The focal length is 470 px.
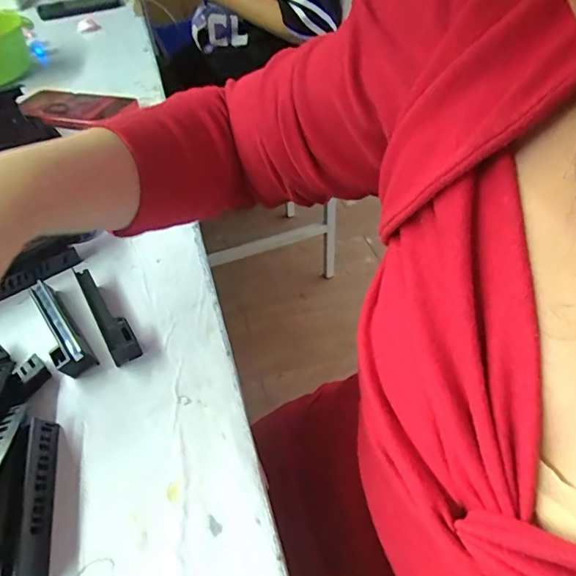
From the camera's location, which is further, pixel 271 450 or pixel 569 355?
pixel 271 450

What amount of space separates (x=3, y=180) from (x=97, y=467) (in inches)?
6.90

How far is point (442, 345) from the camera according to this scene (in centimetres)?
22.1

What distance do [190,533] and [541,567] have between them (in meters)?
0.174

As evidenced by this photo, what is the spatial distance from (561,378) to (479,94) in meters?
0.121

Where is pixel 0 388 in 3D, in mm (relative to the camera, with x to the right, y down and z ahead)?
(-185, 64, 306)

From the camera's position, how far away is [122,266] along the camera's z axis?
1.387 feet

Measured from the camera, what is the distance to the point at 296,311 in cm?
134.4

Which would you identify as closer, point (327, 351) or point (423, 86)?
point (423, 86)

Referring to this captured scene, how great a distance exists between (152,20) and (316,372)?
0.865m

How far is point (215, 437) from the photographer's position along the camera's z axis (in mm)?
303

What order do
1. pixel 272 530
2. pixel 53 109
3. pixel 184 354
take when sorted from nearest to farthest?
1. pixel 272 530
2. pixel 184 354
3. pixel 53 109

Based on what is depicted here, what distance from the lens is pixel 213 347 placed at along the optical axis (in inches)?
13.91

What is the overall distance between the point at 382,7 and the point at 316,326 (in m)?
1.099

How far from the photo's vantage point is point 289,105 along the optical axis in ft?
1.024

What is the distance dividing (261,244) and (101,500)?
3.281 ft

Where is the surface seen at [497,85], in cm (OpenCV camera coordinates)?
(8.6, -8.3, 19.4)

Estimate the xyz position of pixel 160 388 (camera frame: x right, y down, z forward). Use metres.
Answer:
(-0.089, 0.070, 0.330)

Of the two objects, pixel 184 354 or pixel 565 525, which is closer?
pixel 565 525

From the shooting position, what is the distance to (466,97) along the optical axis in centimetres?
20.5

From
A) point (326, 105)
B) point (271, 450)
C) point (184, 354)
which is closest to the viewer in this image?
point (326, 105)

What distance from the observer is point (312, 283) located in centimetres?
141.3

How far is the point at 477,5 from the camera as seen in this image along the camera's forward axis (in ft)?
0.665
